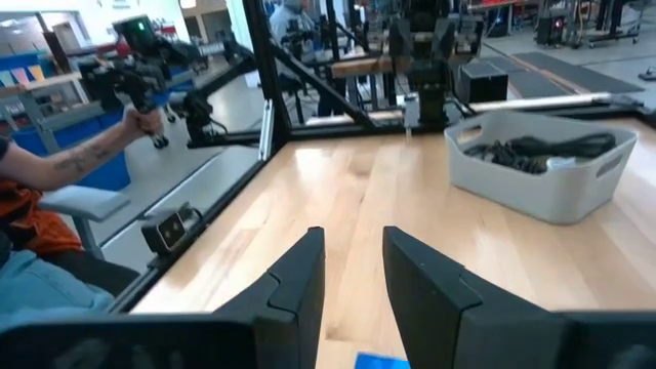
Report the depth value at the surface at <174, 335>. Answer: About 3.3 cm from the camera.
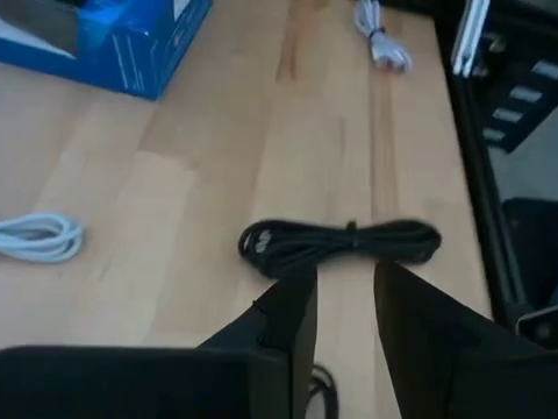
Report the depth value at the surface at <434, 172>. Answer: About 35.1 cm from the camera.
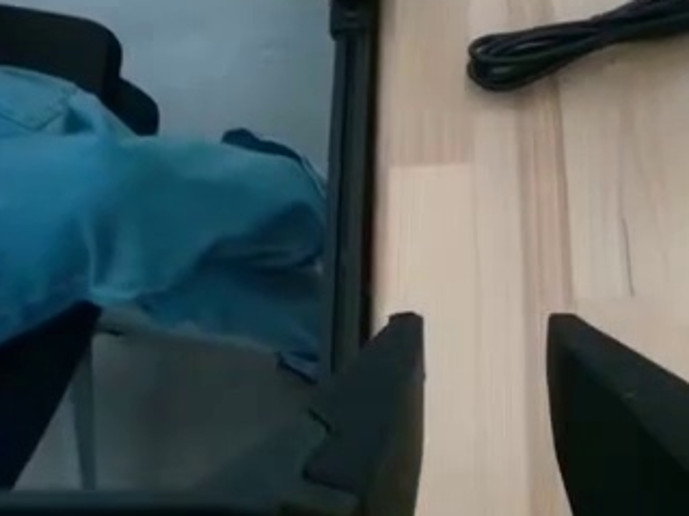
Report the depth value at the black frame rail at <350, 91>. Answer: About 36.1 cm from the camera.
